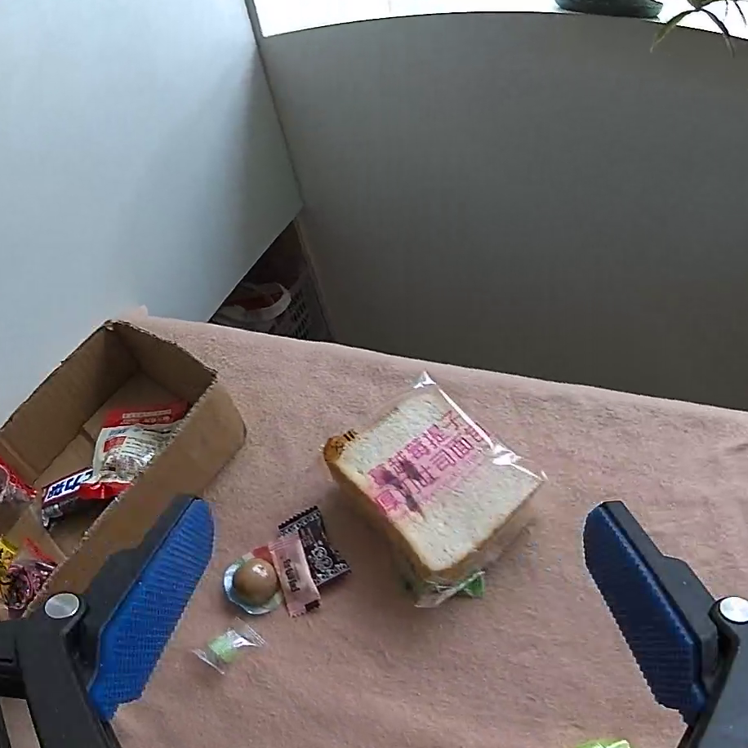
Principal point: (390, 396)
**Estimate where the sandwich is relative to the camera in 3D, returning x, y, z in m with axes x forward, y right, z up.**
[0.266, 0.021, -0.066]

